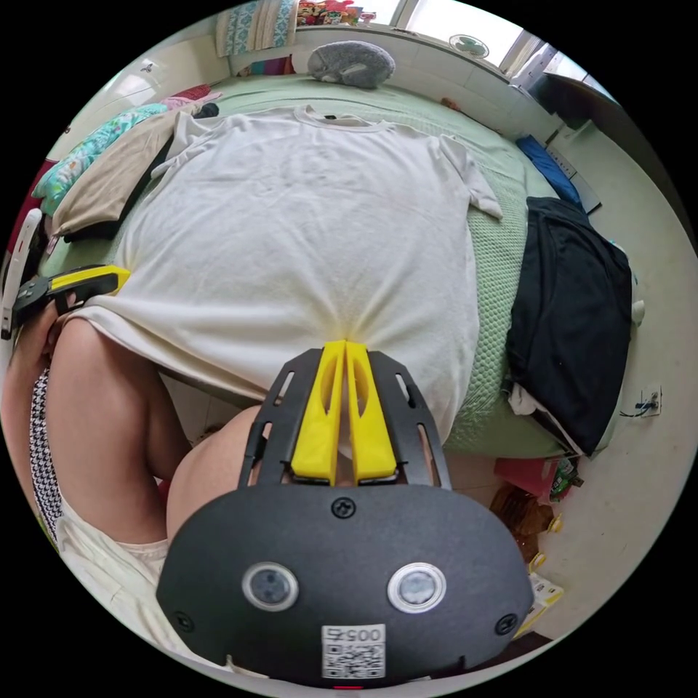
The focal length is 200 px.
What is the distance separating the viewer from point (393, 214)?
184 mm

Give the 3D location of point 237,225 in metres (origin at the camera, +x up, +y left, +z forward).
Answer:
(0.131, 0.117, 0.165)

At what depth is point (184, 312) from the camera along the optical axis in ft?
0.47

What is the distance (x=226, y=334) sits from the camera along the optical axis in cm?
15.0

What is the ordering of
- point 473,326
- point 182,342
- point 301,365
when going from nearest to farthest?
point 301,365
point 182,342
point 473,326

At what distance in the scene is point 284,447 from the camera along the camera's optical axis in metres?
0.06

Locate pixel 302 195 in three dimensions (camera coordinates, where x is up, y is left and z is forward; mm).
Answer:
(174, 53, 180)

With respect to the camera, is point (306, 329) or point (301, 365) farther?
point (306, 329)

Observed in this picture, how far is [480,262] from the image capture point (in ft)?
0.61

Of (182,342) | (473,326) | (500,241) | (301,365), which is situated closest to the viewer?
(301,365)

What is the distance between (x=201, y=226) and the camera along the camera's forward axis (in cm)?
15.9

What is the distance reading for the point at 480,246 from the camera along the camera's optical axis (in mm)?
192

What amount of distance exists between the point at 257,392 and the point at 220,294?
92mm

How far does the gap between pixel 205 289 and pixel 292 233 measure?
3.81 inches

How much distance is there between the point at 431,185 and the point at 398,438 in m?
0.30

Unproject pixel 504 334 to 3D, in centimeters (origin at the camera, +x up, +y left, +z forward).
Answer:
(2.0, -15.9, 17.4)

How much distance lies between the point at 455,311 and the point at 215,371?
8.64 inches

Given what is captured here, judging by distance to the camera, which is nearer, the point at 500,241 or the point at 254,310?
the point at 254,310

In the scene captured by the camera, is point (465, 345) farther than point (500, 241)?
No

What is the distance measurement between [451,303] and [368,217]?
0.392 ft

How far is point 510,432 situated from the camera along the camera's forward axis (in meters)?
0.19

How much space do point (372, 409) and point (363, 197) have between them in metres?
0.22

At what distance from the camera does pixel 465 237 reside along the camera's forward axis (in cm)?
19.1
